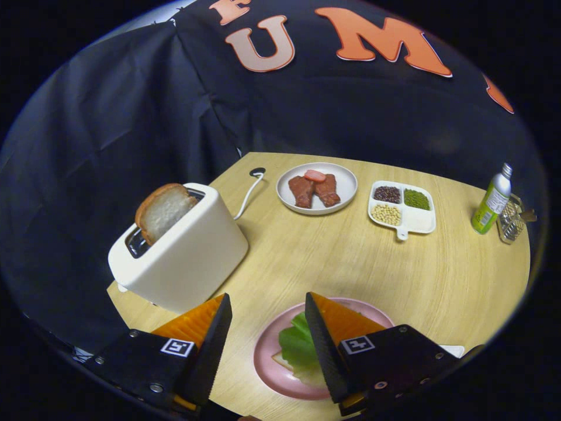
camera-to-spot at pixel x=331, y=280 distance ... 293 mm
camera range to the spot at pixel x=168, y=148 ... 770 mm
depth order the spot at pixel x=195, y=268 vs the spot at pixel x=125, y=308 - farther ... The spot at pixel x=125, y=308
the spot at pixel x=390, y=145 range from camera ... 538 mm
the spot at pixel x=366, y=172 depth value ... 509 mm
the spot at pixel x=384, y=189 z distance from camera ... 418 mm
